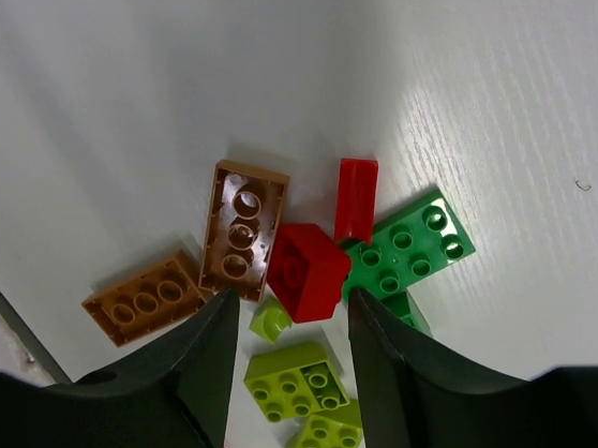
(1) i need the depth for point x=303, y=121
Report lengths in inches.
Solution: Approx. 7.0 inches.
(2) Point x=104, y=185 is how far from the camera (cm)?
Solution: Approx. 20.2 centimetres.
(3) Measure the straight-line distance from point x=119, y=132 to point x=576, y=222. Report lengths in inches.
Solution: Approx. 8.1 inches.
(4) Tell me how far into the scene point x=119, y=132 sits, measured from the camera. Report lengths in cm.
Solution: Approx. 19.0 centimetres.
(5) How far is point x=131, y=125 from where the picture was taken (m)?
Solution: Approx. 0.189 metres.
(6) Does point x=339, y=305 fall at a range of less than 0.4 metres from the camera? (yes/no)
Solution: Yes.
